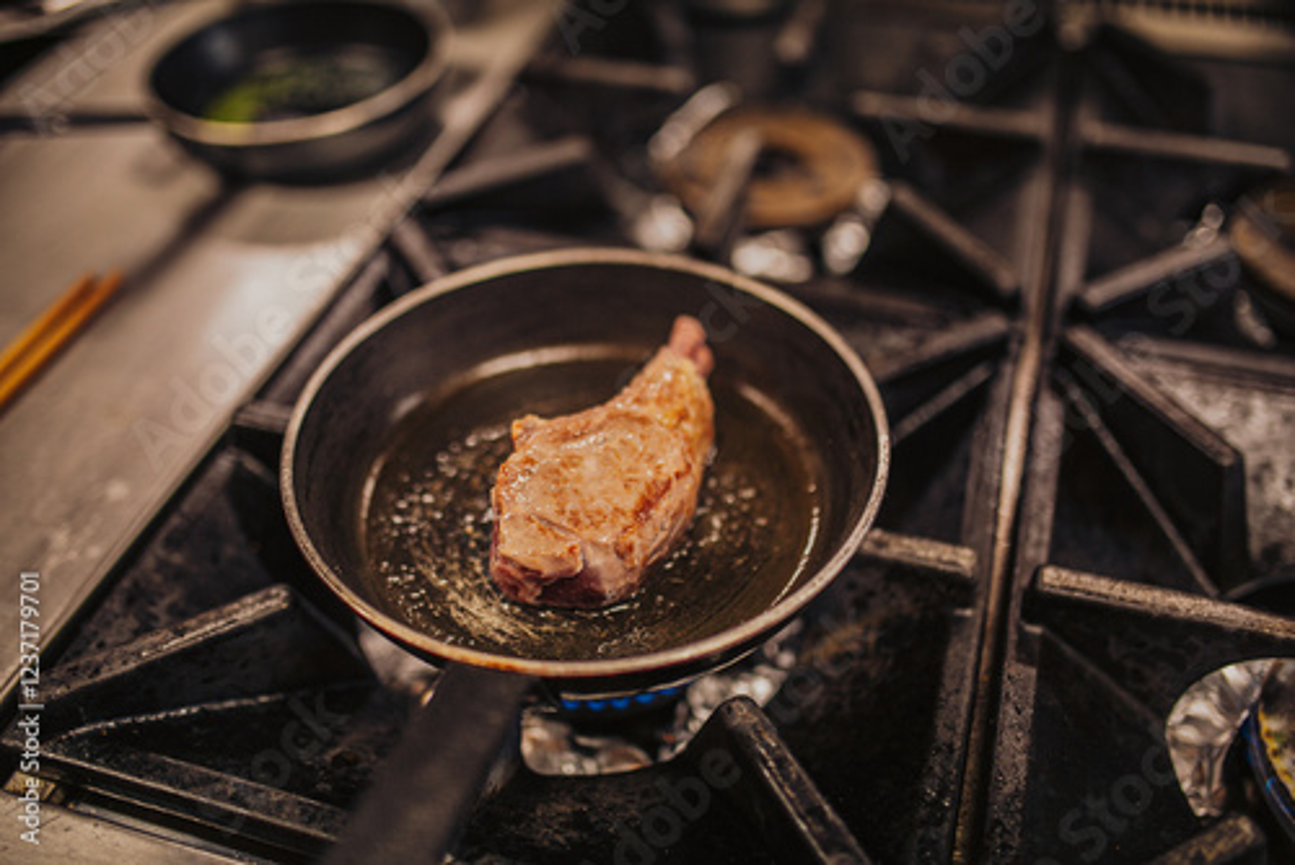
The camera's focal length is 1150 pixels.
Distance of the metal burner cap at (783, 169) from the lens? No need to be exact. Answer: around 72 cm
Range to the seared meat? No need to be exact. Answer: around 47 cm
Depth estimate for the spot at (156, 244), please. No need to be exact. Answer: around 67 cm
Could you tell me how far apart the seared meat at (604, 483) and the metal burner cap at (783, 169) really are? No need to be exact. Answer: around 33 cm
Determine whether the spot at (897, 664) is positioned farther from the camera than the spot at (490, 716). Write 1 for yes and 0 for no. Answer: 1
What depth does the camera see the spot at (1, 718) at? No need to be exact. Answer: around 46 cm
What distance separates the spot at (490, 716) from the spot at (897, 664)? No need to be exact. Answer: around 18 cm
how far is it the spot at (1, 718) to the spot at (156, 244)
No need to be exact. Answer: around 31 cm
